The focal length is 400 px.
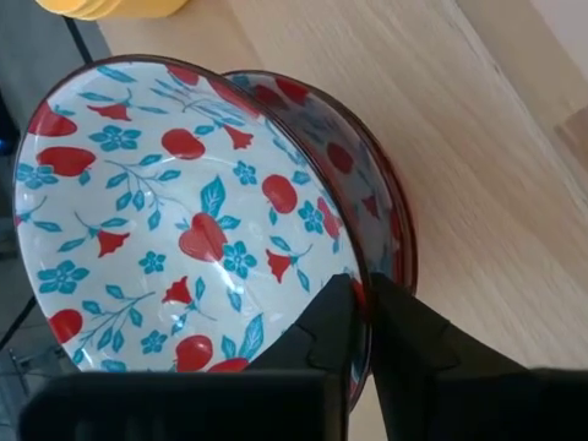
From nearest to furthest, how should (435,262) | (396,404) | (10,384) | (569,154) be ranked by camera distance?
(396,404) < (435,262) < (569,154) < (10,384)

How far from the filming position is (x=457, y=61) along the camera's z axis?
14.8cm

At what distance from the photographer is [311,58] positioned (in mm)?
188

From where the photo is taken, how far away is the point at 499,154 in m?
0.143

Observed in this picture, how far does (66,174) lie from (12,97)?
10.767ft

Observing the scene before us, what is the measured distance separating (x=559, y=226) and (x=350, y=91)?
0.102 meters

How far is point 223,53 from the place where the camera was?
0.735 ft

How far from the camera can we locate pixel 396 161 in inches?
6.67

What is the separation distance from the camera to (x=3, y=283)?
3361mm

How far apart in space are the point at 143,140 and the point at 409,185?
0.107 meters

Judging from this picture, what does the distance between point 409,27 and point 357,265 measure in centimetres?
11.5

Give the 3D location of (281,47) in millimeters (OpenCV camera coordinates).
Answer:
(-6, -86, 198)

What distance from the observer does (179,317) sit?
159 millimetres

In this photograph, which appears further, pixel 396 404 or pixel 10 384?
pixel 10 384

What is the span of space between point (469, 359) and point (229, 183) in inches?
4.26

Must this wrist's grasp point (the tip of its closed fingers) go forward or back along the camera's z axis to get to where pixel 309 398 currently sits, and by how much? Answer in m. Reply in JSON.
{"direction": "back", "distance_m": 0.073}

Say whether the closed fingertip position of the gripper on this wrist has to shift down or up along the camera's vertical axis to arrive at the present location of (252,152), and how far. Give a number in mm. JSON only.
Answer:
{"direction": "up", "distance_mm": 43}

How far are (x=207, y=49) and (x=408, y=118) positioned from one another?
0.130 meters

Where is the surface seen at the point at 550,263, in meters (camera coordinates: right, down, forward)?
(0.094, 0.016, 0.138)

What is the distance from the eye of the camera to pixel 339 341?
6.7cm

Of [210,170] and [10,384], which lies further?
[10,384]

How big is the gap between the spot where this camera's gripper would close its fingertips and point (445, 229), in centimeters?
7.0

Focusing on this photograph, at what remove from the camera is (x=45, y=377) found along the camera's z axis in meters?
2.502

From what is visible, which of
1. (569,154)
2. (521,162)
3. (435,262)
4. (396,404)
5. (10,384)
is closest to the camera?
(396,404)

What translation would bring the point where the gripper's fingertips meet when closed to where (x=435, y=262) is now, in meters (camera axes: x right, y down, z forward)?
(0.042, -0.002, 0.057)

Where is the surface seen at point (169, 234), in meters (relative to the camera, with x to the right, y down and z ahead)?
(-0.049, 0.006, 0.164)

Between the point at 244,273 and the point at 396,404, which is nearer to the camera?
the point at 396,404
